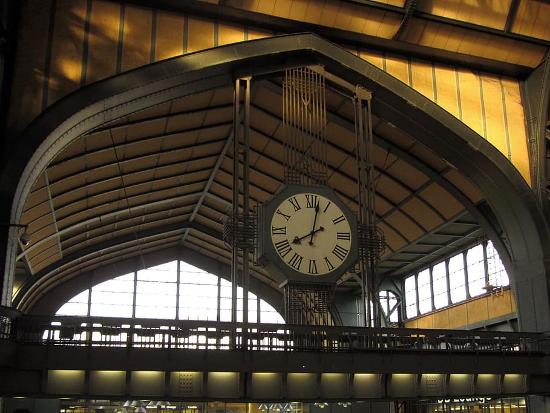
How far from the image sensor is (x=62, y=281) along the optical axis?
4595 centimetres

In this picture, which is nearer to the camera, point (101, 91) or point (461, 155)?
point (101, 91)

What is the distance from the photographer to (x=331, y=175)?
109 ft

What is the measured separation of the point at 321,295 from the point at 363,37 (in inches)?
378

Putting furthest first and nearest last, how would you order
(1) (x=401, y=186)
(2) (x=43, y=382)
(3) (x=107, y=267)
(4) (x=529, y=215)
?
(3) (x=107, y=267), (1) (x=401, y=186), (4) (x=529, y=215), (2) (x=43, y=382)

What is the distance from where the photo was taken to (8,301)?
55.1 feet

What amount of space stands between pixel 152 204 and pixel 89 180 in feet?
22.1

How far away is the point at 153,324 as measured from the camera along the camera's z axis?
16548mm

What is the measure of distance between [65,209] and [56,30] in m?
15.7

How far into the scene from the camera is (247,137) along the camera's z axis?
64.2 ft

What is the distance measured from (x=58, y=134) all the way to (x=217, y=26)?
6403 millimetres

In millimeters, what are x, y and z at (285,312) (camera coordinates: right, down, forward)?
(303, 3130, 18547)

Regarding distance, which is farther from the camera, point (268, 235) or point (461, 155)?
point (461, 155)

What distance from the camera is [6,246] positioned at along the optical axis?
16441mm

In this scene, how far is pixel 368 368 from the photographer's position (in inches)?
683

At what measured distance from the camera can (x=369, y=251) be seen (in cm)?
1906

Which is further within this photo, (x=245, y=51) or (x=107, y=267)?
(x=107, y=267)

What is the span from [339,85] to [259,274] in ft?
94.8

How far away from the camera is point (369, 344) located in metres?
17.9

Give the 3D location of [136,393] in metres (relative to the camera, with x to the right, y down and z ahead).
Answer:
(-3.59, 4.85, 16.28)

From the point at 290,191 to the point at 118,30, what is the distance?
7530 millimetres

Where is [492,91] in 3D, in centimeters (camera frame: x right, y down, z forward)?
(837, -440, 2417)

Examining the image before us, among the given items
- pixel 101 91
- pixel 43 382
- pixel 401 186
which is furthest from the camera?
pixel 401 186
